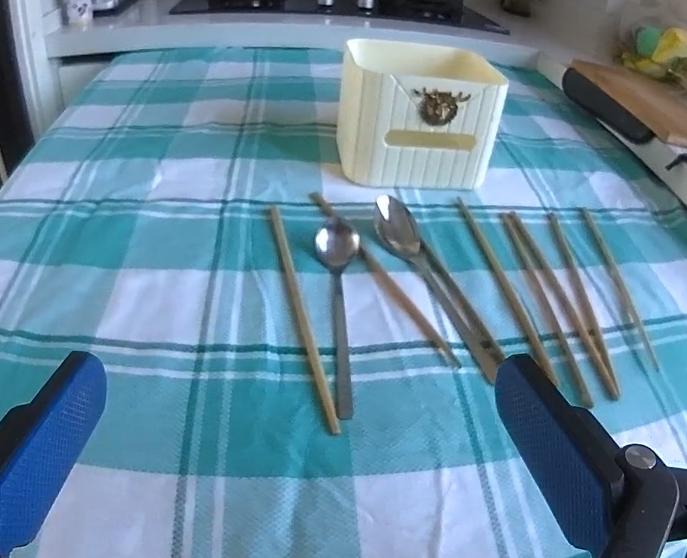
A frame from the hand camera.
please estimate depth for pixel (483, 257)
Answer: Close to 41.2 centimeters.
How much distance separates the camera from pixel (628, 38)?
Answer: That's 84.9 centimeters.
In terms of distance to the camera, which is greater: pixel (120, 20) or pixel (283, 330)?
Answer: Pixel (120, 20), I'd say.
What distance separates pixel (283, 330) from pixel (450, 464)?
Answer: approx 14.8 centimeters
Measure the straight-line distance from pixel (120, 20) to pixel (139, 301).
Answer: It's about 75.1 centimeters.
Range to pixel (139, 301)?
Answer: That's 32.9 centimeters.
